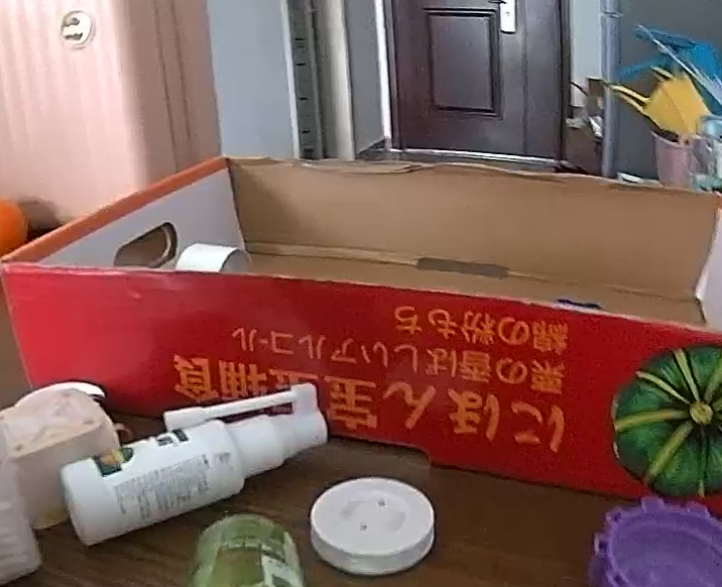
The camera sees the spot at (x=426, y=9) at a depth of 180.5 inches.
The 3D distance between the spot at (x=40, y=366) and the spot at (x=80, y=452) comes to 3.7 inches.
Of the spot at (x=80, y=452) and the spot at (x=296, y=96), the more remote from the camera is the spot at (x=296, y=96).
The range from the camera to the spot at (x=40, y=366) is 12.6 inches.
